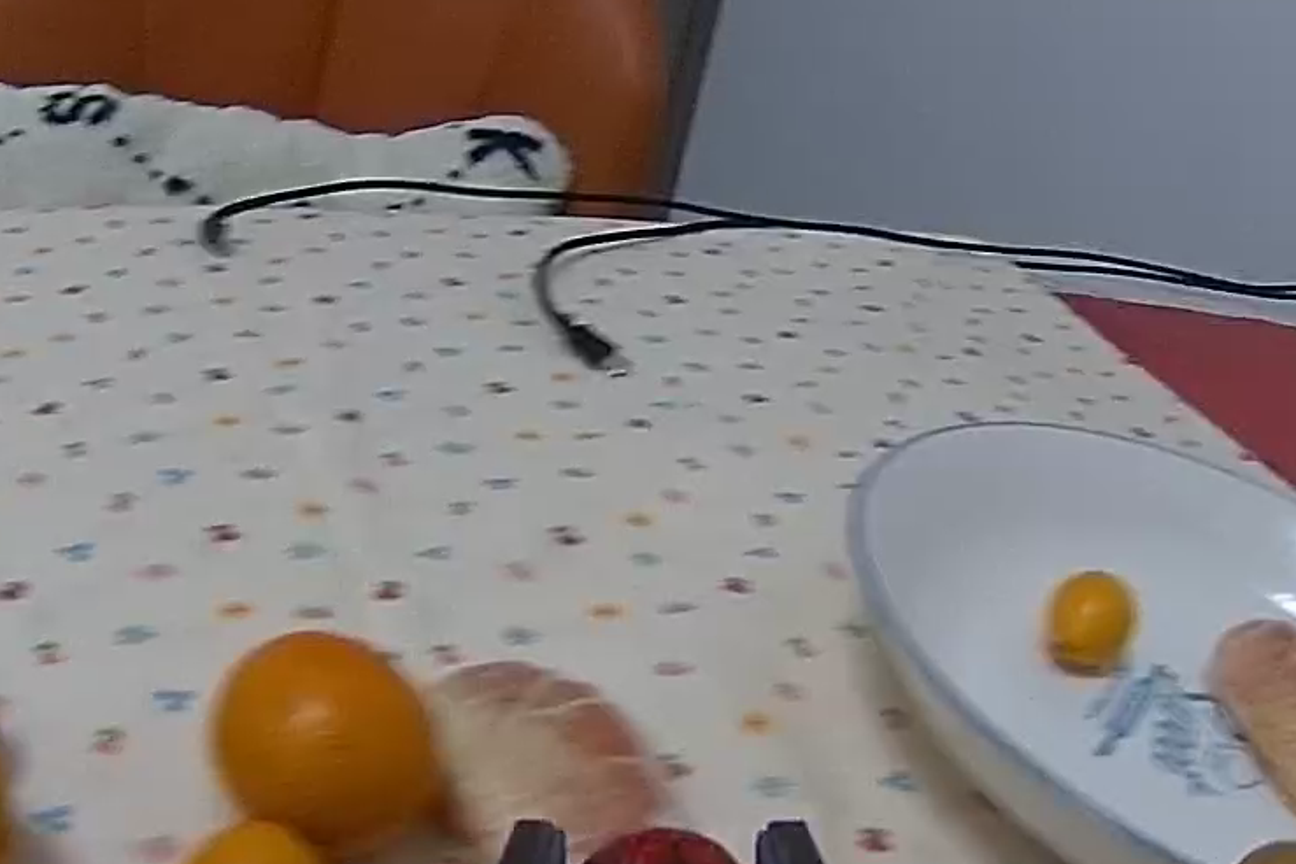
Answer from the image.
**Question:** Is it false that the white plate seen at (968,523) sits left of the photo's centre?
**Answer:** Yes

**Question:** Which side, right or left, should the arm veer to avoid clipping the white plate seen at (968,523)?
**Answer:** Left

